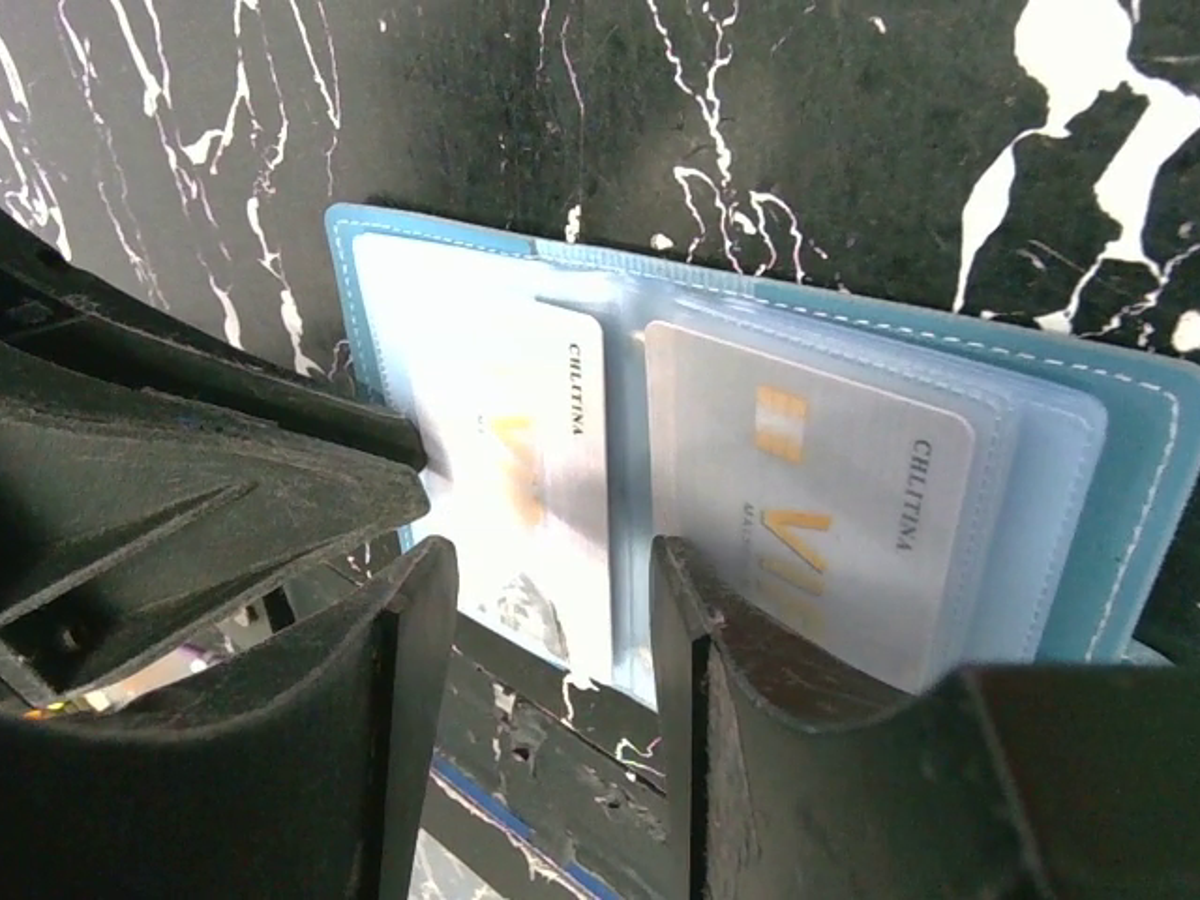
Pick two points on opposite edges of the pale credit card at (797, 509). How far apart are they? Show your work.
Actual span ≈ 5.0 cm
Edges: (653, 465), (954, 558)
Span in the image = √((954 - 653)² + (558 - 465)²) = 315 px
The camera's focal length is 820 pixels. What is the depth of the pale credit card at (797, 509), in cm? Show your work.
Depth = focal length × actual span / span in the image = 820 × 5.0 / 315 = 13.0 cm
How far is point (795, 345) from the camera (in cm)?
11.7
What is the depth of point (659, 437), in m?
0.14
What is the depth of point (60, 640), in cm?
15.5
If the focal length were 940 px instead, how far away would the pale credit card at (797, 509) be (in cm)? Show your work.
Depth = focal length × actual span / span in the image = 940 × 5.0 / 315 = 14.9 cm
